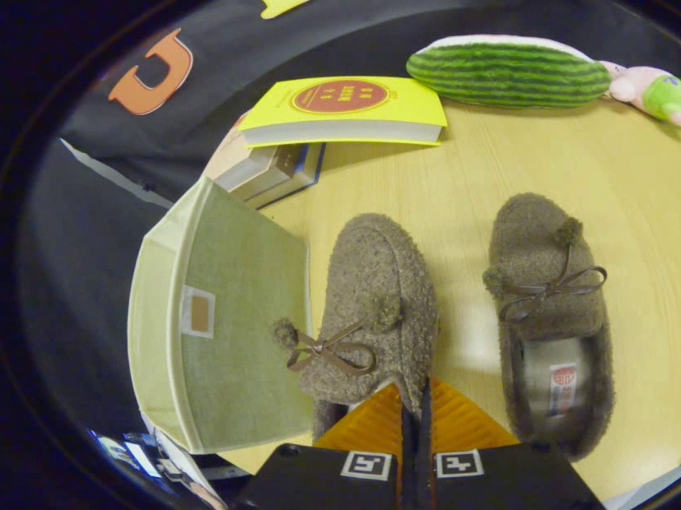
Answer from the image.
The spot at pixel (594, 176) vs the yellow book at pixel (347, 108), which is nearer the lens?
the spot at pixel (594, 176)

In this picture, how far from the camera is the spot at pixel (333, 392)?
12.4 cm

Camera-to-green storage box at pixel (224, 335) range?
19.8 cm

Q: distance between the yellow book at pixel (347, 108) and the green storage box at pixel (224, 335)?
31.7 cm

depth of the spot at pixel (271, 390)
21.6 cm

